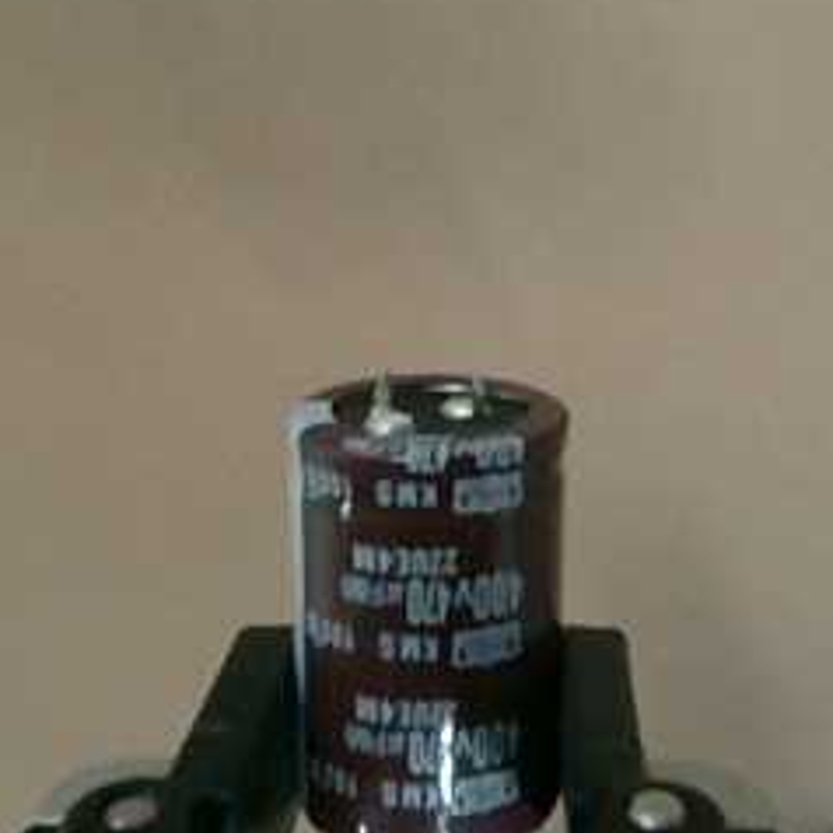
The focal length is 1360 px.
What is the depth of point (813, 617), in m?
0.266
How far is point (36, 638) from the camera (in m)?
0.301
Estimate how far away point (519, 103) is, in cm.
26.6
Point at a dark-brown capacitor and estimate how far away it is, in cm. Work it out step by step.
Position in the image: (428, 596)
Edges: (299, 621), (561, 621)
Span in pixels = 561 − 299 = 262 px
Physical span ≈ 2.7 cm
Depth = focal length × physical span / span in pixels = 1360 × 2.7 / 262 = 14.0 cm
